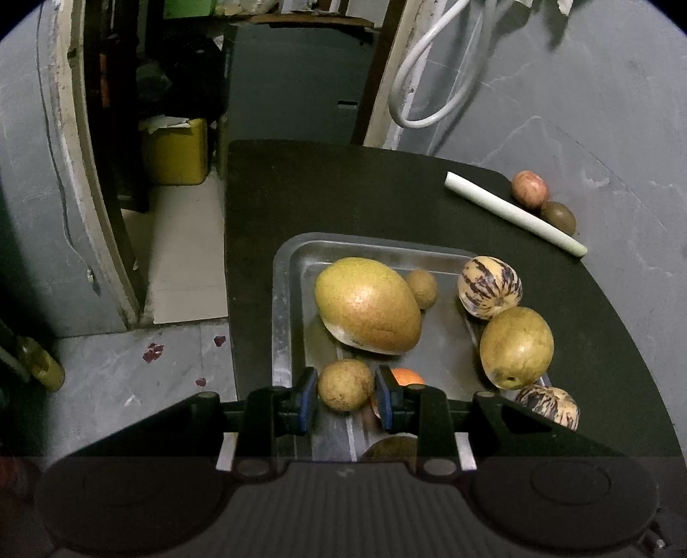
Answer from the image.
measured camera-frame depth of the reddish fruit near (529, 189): 42.2 centimeters
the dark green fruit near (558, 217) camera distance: 38.7 centimeters
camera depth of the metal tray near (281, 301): 20.8 centimeters
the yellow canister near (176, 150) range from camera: 126.2 centimeters
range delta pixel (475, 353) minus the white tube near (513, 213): -14.2 centimeters
